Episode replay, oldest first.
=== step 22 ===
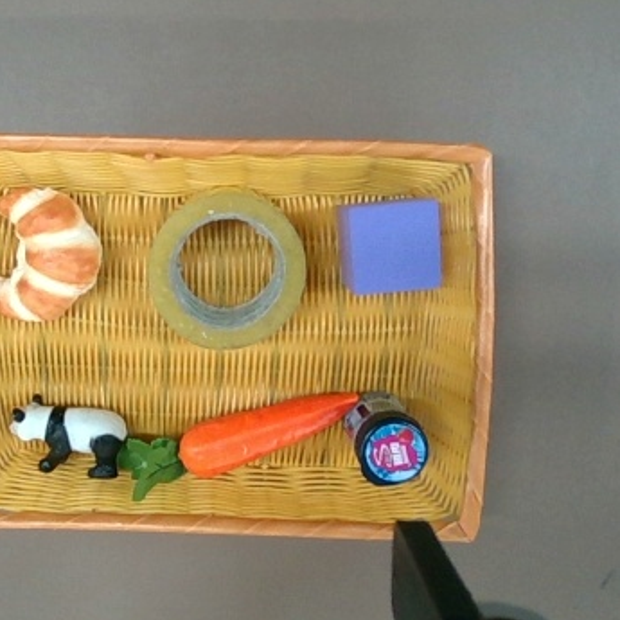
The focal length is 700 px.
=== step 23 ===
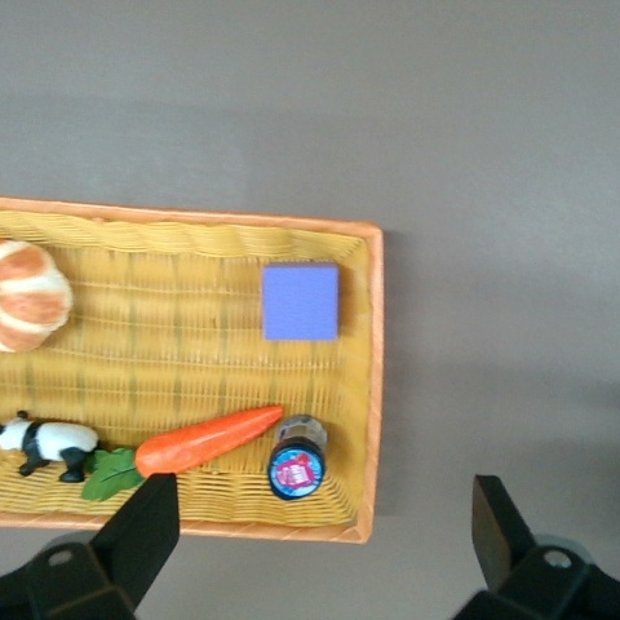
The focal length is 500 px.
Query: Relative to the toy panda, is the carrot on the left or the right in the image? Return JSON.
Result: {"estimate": "right"}
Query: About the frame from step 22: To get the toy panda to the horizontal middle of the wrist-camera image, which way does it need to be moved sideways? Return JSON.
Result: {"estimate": "right"}
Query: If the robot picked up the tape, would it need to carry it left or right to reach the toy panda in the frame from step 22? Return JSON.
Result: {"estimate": "left"}
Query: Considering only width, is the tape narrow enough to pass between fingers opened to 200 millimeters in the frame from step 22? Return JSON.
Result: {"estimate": true}
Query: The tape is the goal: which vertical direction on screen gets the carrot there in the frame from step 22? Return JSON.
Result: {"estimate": "up"}
